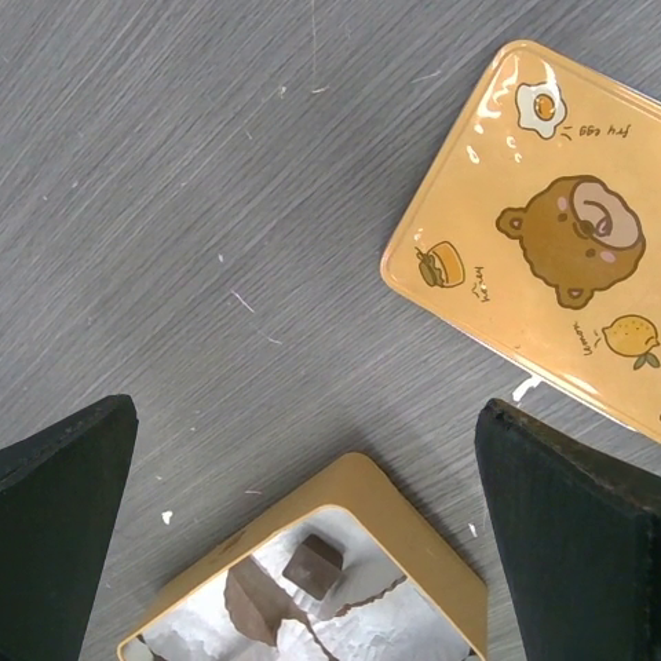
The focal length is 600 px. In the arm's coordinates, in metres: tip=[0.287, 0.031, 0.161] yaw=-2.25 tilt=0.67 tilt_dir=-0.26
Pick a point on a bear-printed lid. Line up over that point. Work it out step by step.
Bear-printed lid: at (630, 251)
Spot straight below the gripper: (399, 294)
Error right in the picture: about 0.095 m
Error up in the picture: about 0.027 m
Picture right, in the arm's axes = (cos(yaw), sin(yaw)) = (cos(-2.25), sin(-2.25)) = (-0.628, -0.778)
Picture up, in the arm's axes = (-sin(yaw), cos(yaw)) = (0.778, -0.628)
Move = error right * picture right + error up * picture up = 0.095 * (-0.628, -0.778) + 0.027 * (0.778, -0.628) = (-0.039, -0.091) m
Target = tip + move = (0.287, 0.031) + (-0.039, -0.091) = (0.248, -0.060) m
Distance to move = sqrt((-0.039)^2 + (-0.091)^2) = 0.099 m
Lined up already (within 0.02 m)? 0.099 >= 0.02, so no
